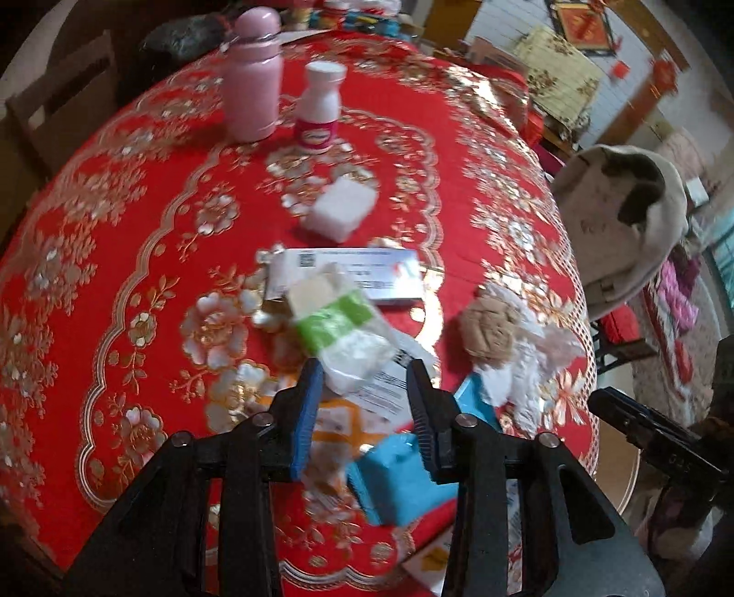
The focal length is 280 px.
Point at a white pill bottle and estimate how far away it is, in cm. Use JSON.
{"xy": [321, 108], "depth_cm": 24.6}
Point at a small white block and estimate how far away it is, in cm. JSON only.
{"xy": [342, 209], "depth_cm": 23.0}
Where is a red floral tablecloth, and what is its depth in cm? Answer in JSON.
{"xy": [138, 193], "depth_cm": 21.9}
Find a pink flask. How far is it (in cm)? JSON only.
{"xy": [251, 76], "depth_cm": 20.6}
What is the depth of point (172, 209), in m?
0.222
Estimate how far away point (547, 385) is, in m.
0.242
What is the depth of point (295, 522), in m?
0.145
